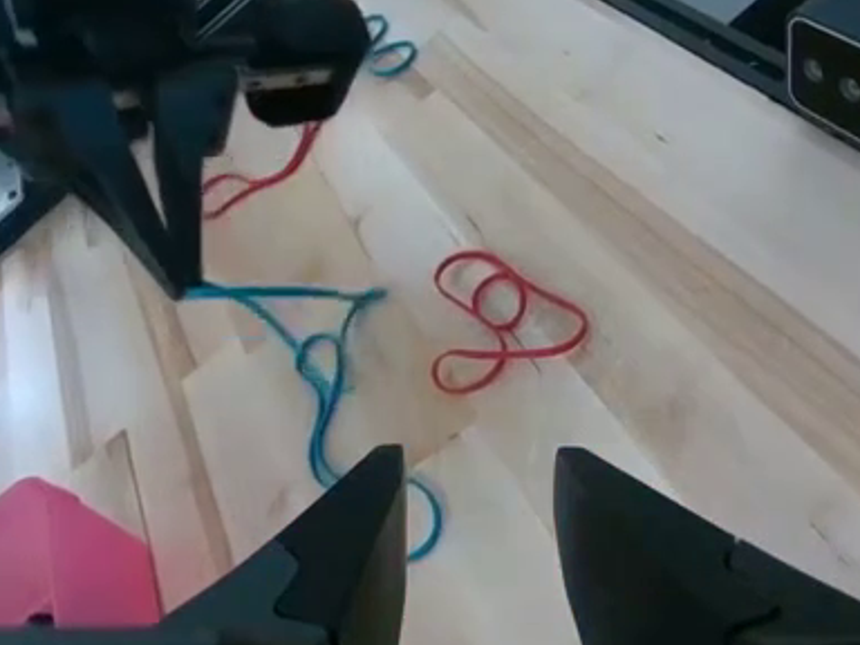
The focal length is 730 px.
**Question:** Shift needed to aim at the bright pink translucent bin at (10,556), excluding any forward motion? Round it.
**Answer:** The sideways and vertical offset from the gripper's axis to the bright pink translucent bin at (10,556) is 8 in to the left and 6 in down.

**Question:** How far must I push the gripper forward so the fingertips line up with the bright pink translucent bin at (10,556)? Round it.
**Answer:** Looking down the gripper's axis, the fingertips are behind the bright pink translucent bin at (10,556) by 8 in.

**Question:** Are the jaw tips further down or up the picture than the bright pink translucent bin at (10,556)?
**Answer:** In the picture, the jaw tips appear further up.

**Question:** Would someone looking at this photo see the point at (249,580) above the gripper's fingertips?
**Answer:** No.

